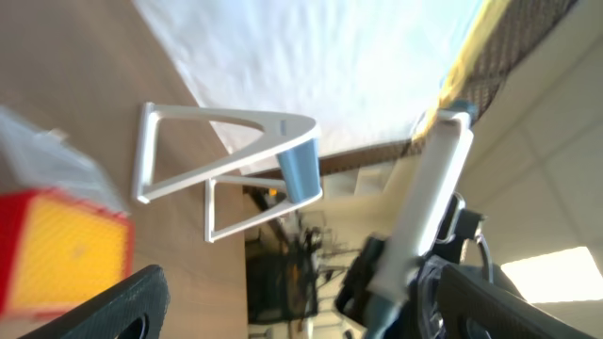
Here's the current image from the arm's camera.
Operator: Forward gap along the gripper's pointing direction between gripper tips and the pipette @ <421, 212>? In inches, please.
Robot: 5.7
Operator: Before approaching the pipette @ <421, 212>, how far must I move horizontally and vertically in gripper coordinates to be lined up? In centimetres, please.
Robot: right: 9.4, down: 6.8
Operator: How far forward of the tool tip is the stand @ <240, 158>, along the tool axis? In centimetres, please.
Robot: 32.8
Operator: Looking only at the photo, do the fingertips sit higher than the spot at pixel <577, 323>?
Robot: yes
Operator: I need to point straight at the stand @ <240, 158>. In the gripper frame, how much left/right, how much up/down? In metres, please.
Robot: left: 0.101, down: 0.109
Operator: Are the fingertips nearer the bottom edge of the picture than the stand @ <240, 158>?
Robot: yes
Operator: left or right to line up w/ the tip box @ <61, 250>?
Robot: left
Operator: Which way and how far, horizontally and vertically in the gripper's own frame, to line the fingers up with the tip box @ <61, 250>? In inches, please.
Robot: left: 7.3, down: 3.3
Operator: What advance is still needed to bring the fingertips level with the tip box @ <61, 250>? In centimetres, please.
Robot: 9.8
